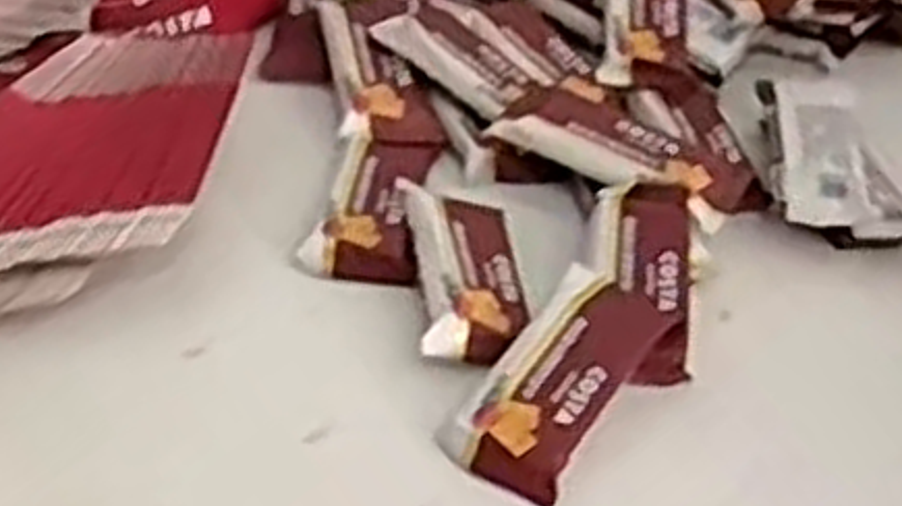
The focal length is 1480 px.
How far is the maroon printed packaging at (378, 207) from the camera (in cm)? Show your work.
Edges: (363, 127), (330, 279)
Physical span ~ 7.7 cm
Apparent span = sqrt((363 - 330)**2 + (279 - 127)**2) = 156 px
Distance from the camera = focal length * physical span / apparent span = 1480 * 7.7 / 156 = 73.1 cm
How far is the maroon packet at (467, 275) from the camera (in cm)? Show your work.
Edges: (459, 192), (478, 366)
Physical span ~ 8.1 cm
Apparent span = sqrt((478 - 459)**2 + (366 - 192)**2) = 175 px
Distance from the camera = focal length * physical span / apparent span = 1480 * 8.1 / 175 = 68.5 cm
